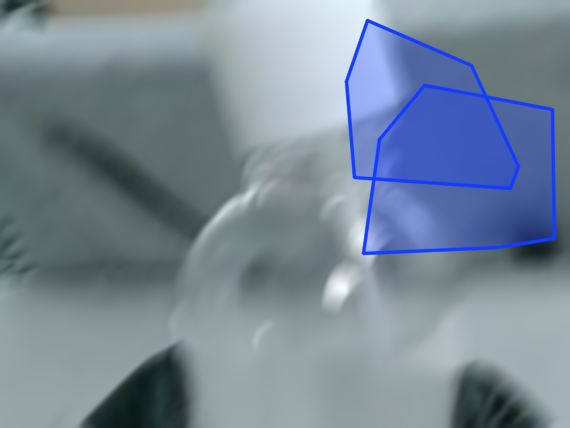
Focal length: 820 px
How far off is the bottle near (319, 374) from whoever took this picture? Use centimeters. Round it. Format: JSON {"estimate_cm": 12}
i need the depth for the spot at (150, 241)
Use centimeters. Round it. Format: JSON {"estimate_cm": 54}
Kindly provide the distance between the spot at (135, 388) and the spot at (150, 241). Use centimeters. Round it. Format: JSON {"estimate_cm": 42}
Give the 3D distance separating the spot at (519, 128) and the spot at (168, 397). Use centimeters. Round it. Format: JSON {"estimate_cm": 29}
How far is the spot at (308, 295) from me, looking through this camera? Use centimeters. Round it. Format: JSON {"estimate_cm": 12}
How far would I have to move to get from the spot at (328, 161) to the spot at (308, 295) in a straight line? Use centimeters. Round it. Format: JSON {"estimate_cm": 2}
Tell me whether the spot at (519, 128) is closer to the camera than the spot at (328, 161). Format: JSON {"estimate": false}
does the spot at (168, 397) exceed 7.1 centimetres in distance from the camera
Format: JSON {"estimate": true}
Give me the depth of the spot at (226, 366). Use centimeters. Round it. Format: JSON {"estimate_cm": 12}
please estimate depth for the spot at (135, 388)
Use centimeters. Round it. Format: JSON {"estimate_cm": 12}
